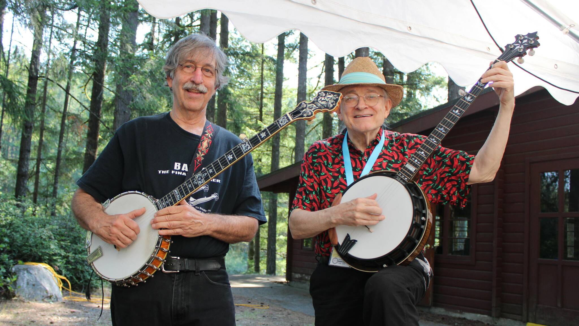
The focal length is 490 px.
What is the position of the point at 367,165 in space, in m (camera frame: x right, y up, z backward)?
(0.43, -0.01, -2.67)

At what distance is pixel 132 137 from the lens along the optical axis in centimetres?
272

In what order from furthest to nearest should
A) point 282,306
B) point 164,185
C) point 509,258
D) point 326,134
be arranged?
point 326,134 → point 282,306 → point 509,258 → point 164,185

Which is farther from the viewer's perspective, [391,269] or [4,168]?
[4,168]

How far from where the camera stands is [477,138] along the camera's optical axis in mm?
8430

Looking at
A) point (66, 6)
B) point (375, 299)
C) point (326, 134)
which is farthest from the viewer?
point (326, 134)

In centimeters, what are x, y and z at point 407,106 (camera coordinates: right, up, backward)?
(422, 201, -1733)

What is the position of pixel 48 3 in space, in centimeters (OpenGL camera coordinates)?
(-608, 402, -1227)

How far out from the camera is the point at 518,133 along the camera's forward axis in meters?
7.89

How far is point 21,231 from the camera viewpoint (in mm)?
9648

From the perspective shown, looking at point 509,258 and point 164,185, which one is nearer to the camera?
point 164,185

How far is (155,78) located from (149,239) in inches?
473

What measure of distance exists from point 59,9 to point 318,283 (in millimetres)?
12569

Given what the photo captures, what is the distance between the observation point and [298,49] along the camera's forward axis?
22.7 meters

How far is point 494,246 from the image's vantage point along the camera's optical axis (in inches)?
312

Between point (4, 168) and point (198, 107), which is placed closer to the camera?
point (198, 107)

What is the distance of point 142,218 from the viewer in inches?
100

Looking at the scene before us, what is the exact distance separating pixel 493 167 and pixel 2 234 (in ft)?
31.2

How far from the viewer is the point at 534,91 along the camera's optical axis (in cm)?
728

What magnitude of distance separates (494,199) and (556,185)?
3.21 ft

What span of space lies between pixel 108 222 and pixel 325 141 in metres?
1.31

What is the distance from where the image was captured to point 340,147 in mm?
2848

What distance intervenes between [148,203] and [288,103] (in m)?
27.7
